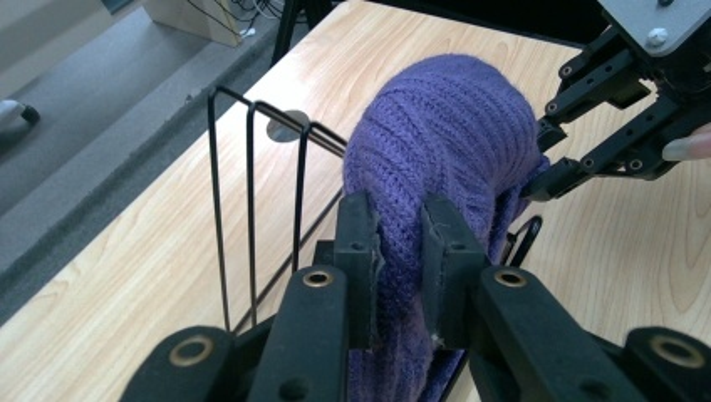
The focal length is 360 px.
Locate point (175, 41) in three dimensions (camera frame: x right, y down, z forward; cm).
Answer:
(-76.0, -67.8, 153.2)

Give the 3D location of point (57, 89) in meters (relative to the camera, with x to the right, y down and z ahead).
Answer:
(-1.191, -0.446, 1.447)

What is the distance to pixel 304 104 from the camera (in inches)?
16.36

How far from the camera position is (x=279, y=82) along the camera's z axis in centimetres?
44.2

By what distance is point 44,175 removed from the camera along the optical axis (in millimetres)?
1202

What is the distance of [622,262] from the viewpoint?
279mm

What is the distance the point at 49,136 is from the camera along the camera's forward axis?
130.1 centimetres

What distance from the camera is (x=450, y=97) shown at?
12.4cm

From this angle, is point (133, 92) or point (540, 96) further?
point (133, 92)

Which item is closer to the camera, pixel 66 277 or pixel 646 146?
pixel 646 146

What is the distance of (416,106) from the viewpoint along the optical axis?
0.119 metres

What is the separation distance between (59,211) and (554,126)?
1.369m

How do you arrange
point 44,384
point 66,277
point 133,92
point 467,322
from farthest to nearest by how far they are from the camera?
point 133,92
point 66,277
point 44,384
point 467,322

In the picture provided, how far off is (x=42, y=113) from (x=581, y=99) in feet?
5.858

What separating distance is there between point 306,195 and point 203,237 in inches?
4.03

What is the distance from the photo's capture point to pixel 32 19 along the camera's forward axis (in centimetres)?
93.9

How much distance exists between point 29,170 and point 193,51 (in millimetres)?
723
